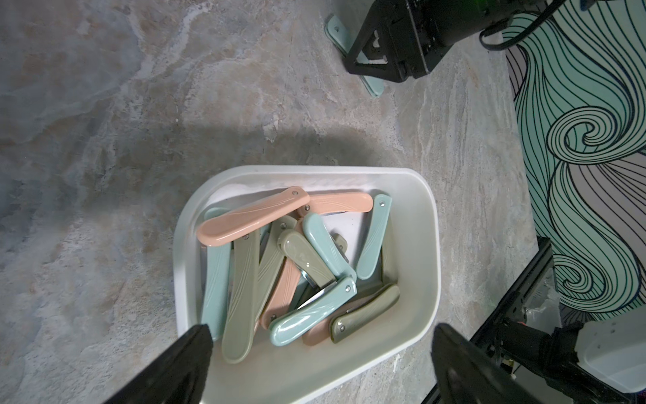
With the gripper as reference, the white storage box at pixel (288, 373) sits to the left.
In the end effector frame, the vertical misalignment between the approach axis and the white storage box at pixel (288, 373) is 4.3 inches down.
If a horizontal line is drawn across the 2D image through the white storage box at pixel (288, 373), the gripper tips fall above it.
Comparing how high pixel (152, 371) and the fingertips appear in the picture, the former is lower.
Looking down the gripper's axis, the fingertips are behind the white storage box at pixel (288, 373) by 1.8 inches.
